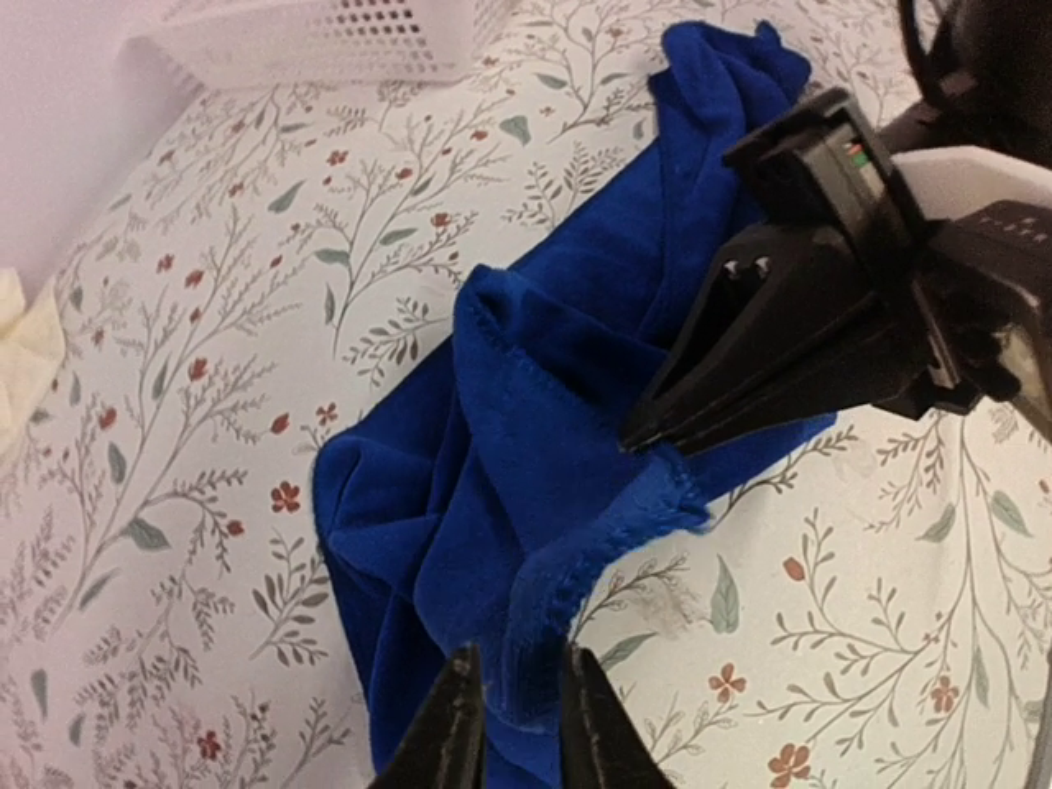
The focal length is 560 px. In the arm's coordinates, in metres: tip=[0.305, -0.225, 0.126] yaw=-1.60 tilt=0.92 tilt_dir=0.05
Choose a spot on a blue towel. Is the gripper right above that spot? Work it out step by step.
Blue towel: at (480, 500)
Spot straight below the gripper: (558, 660)
Gap right in the image ≈ -0.025 m
Gap up in the image ≈ 0.058 m
Image right, in the arm's axes = (cos(yaw), sin(yaw)) = (cos(-1.60), sin(-1.60)) = (-0.029, -1.000)
Image up, in the arm's axes = (-sin(yaw), cos(yaw)) = (1.000, -0.029)
Move = gap right · image right + gap up · image up = -0.025 · (-0.029, -1.000) + 0.058 · (1.000, -0.029) = (0.059, 0.023) m
Goal = tip + move = (0.305, -0.225) + (0.059, 0.023) = (0.364, -0.202) m
Length of the move = √(0.059² + 0.023²) = 0.063 m
Lined up (within 0.02 m)? 0.063 ≥ 0.02, so no
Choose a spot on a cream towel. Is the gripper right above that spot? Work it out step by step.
Cream towel: at (35, 373)
Spot straight below the gripper: (558, 660)
Gap right in the image ≈ -0.357 m
Gap up in the image ≈ 0.145 m
Image right, in the arm's axes = (cos(yaw), sin(yaw)) = (cos(-1.60), sin(-1.60)) = (-0.029, -1.000)
Image up, in the arm's axes = (-sin(yaw), cos(yaw)) = (1.000, -0.029)
Move = gap right · image right + gap up · image up = -0.357 · (-0.029, -1.000) + 0.145 · (1.000, -0.029) = (0.155, 0.353) m
Goal = tip + move = (0.305, -0.225) + (0.155, 0.353) = (0.460, 0.128) m
Length of the move = √(0.155² + 0.353²) = 0.386 m
Lined up (within 0.02 m)? 0.386 ≥ 0.02, so no
